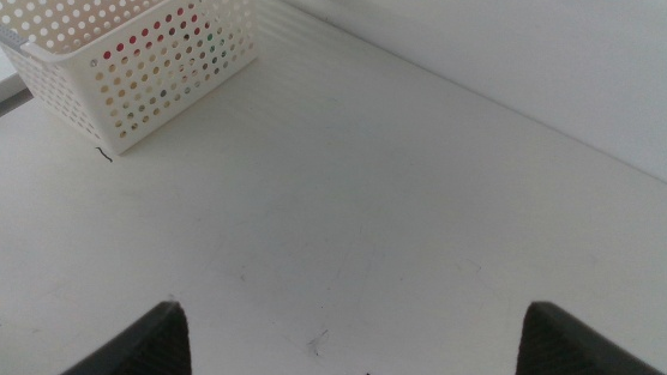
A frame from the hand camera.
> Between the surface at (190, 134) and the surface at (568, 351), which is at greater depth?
The surface at (190, 134)
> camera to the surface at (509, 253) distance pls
Approx. 52.6 cm
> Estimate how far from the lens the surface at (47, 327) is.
Approx. 47.9 cm
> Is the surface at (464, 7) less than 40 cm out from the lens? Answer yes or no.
No
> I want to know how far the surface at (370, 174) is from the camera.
Approx. 59.2 cm
